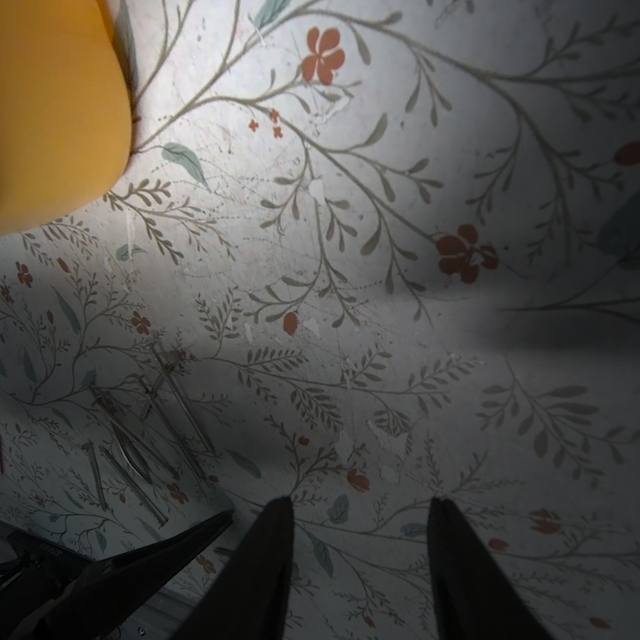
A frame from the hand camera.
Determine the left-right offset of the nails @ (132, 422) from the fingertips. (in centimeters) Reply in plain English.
The left-right offset of the nails @ (132, 422) with respect to the end effector is 16 centimetres left.
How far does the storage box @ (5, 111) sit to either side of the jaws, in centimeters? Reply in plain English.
The TCP must translate sideways to align with the storage box @ (5, 111), by 11 centimetres left.
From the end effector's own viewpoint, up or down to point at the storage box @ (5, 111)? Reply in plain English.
Going by the hand-eye camera, the hand must shift toward the storage box @ (5, 111) up.
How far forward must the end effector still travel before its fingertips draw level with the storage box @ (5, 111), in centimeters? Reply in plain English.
In the gripper's forward direction, the gap from the tips to the storage box @ (5, 111) measures 6 centimetres.
